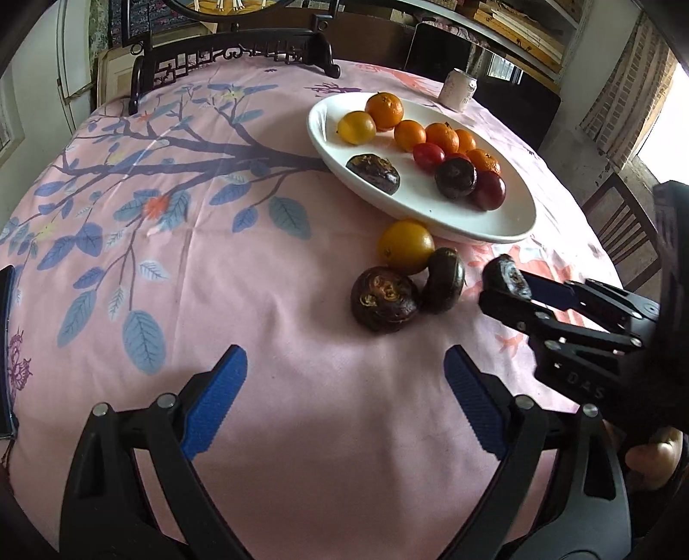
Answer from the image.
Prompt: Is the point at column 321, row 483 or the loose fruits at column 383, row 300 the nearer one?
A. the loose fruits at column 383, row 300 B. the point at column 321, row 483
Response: B

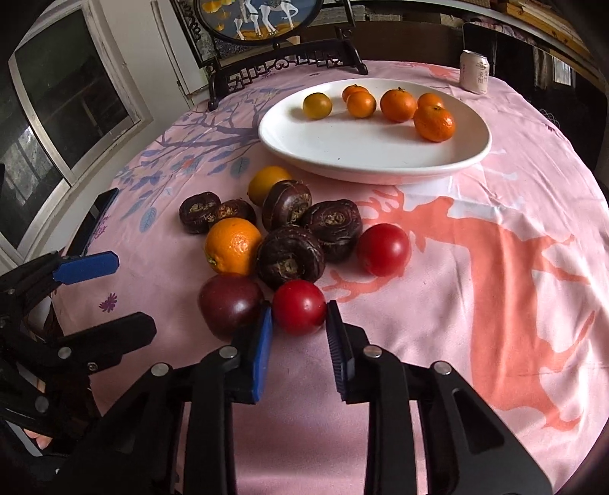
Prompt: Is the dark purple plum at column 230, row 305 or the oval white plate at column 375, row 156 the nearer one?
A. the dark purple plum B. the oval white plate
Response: A

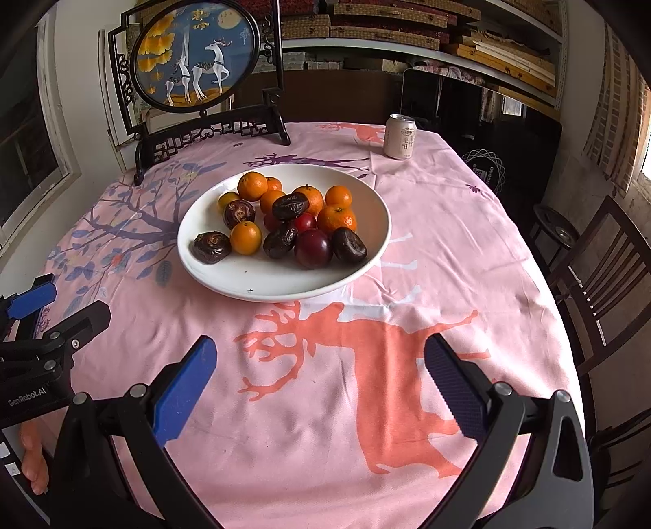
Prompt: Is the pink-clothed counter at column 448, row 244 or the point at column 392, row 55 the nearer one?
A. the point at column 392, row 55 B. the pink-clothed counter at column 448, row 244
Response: B

